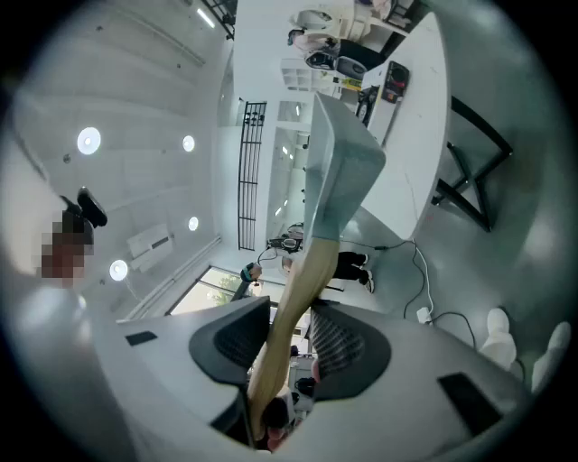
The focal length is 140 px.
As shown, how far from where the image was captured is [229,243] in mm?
6033

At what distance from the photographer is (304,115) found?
393.9 cm

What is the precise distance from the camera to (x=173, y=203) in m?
3.626

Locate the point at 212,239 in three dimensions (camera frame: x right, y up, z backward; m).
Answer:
(-3.516, -0.567, -5.700)

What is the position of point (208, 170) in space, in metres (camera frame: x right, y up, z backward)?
(-3.243, 2.236, -4.706)

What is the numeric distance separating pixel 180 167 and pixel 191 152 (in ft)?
2.227

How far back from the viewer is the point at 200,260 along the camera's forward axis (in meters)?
4.826

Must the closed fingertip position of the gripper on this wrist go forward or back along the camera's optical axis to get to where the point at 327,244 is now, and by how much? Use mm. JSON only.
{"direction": "back", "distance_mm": 21}

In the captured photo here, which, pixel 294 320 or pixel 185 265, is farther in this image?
pixel 185 265

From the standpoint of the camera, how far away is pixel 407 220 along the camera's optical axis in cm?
26.9

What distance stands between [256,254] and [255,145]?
4422mm

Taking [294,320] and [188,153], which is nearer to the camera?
[294,320]

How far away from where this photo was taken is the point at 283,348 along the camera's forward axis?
0.298ft

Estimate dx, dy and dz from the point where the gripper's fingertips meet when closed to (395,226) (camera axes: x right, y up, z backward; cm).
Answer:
(29.3, 5.6, -21.0)

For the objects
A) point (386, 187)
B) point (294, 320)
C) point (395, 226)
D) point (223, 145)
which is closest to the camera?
point (294, 320)

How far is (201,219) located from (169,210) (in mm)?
1482

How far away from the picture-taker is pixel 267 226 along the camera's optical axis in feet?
17.882

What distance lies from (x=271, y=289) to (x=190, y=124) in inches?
256.09

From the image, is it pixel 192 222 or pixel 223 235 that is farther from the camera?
pixel 223 235

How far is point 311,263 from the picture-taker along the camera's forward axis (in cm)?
8.7

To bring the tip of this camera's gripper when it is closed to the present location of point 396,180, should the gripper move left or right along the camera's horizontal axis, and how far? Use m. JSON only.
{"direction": "right", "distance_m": 0.318}

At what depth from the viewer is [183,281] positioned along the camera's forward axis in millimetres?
3993

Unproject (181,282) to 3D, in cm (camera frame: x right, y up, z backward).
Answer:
(-387.1, -198.9, -388.0)

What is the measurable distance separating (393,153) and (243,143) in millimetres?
5360

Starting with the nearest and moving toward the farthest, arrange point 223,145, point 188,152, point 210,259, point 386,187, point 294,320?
1. point 294,320
2. point 386,187
3. point 188,152
4. point 223,145
5. point 210,259

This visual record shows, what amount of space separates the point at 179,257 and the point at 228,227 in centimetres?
235.6

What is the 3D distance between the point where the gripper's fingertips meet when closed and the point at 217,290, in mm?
5571
